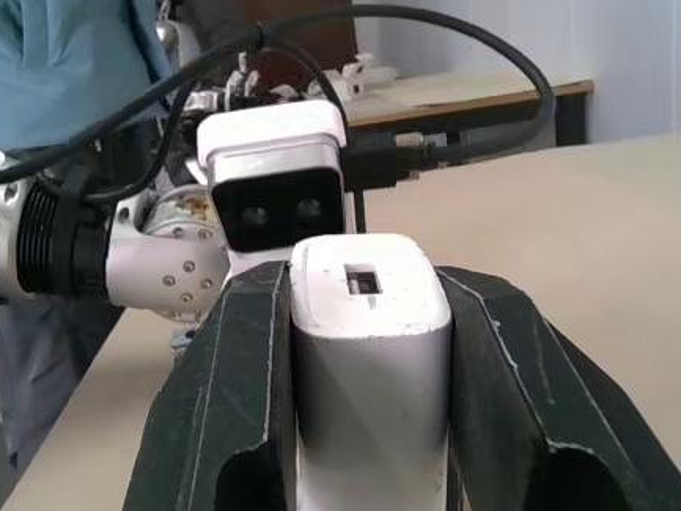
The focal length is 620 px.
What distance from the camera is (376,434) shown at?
87mm

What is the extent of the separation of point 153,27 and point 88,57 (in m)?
0.124

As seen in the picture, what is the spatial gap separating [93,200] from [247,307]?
225 millimetres

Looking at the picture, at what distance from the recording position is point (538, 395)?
0.212 ft

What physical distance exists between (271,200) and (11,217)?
14.4 centimetres

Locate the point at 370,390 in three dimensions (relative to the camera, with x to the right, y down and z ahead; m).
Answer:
(0.004, 0.018, 0.082)

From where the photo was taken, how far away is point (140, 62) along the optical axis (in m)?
0.860

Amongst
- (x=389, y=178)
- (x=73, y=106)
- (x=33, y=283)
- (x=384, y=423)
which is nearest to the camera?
(x=384, y=423)

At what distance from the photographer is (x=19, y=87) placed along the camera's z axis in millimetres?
738

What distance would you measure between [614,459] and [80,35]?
858 mm

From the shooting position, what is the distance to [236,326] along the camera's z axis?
7.4 centimetres

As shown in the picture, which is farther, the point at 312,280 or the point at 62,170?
the point at 62,170

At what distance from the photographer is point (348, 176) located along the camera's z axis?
20.2 centimetres

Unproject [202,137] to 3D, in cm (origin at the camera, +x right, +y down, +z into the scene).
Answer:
(-4.2, -3.6, 18.4)

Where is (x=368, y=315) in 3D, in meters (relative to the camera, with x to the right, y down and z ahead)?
(0.004, 0.008, 0.082)

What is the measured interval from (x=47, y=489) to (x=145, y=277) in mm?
97

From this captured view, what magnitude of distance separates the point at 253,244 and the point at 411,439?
4.88 inches

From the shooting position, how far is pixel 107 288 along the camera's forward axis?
284 millimetres

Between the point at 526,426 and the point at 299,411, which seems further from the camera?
the point at 299,411

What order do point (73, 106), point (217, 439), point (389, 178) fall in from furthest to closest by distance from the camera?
1. point (73, 106)
2. point (389, 178)
3. point (217, 439)

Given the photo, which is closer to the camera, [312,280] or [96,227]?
[312,280]

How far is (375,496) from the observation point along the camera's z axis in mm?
93

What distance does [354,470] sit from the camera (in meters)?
0.090
